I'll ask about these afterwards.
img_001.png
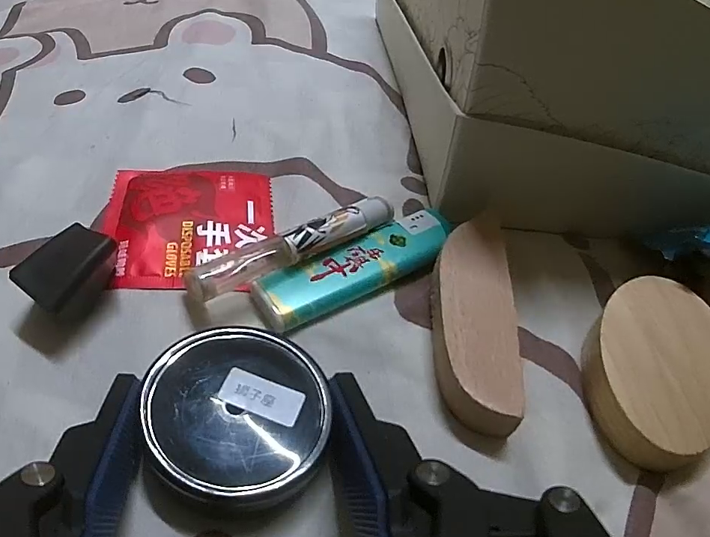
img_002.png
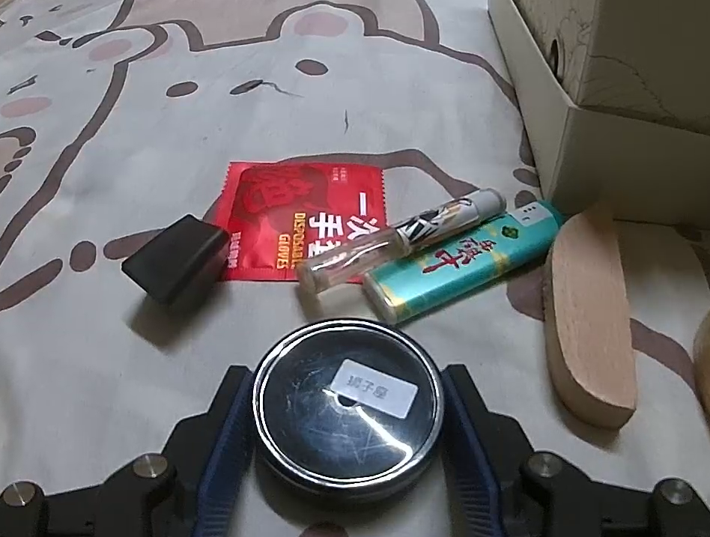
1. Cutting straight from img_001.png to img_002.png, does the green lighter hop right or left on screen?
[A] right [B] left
A
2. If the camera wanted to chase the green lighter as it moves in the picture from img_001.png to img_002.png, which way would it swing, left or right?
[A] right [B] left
A
